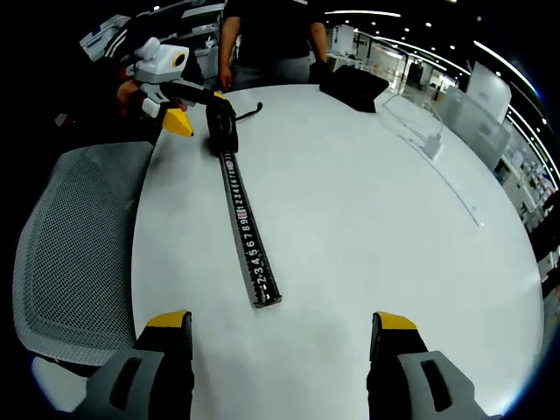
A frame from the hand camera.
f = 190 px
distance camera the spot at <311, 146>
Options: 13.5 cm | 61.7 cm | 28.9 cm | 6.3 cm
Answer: 28.9 cm
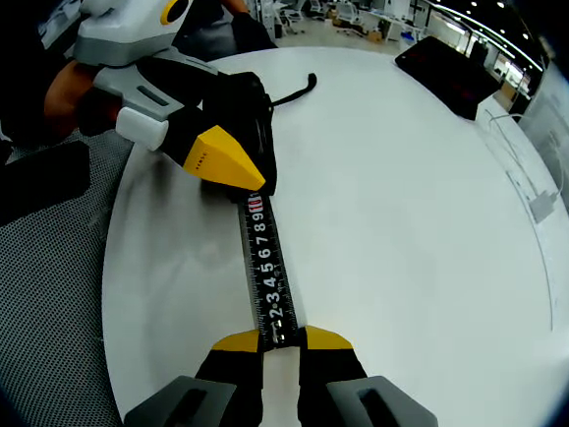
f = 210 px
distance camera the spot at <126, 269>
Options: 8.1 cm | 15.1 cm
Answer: 15.1 cm
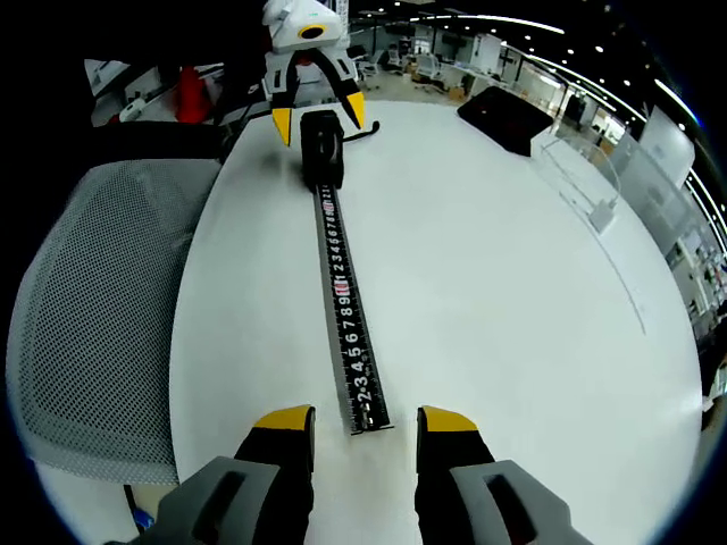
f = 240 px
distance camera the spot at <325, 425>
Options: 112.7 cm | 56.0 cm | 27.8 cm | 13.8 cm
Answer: 13.8 cm
